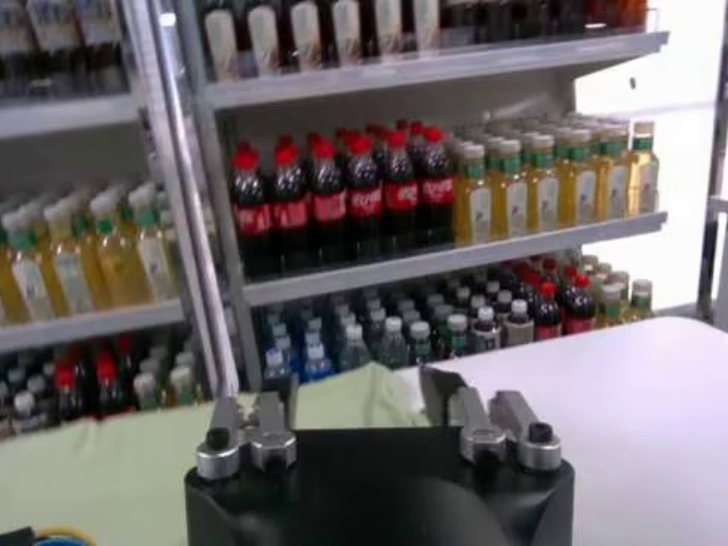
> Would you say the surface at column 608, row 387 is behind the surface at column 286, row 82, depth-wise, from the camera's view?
No.
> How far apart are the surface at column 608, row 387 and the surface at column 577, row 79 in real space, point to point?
As the crow flies, the surface at column 608, row 387 to the surface at column 577, row 79 is 117.4 centimetres.
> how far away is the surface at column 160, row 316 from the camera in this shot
The surface at column 160, row 316 has a depth from the camera of 87.6 centimetres.
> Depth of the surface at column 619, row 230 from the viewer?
From the viewpoint of this photo, the surface at column 619, row 230 is 103.2 centimetres away.
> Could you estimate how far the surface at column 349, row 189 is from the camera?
The estimated depth of the surface at column 349, row 189 from the camera is 93.4 centimetres.
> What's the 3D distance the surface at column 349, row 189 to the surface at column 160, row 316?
Measured point to point, the surface at column 349, row 189 and the surface at column 160, row 316 are 42.0 centimetres apart.
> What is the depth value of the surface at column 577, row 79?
The estimated depth of the surface at column 577, row 79 from the camera is 130.7 centimetres.
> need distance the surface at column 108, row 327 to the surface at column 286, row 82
The surface at column 108, row 327 and the surface at column 286, row 82 sit about 53.6 centimetres from each other.
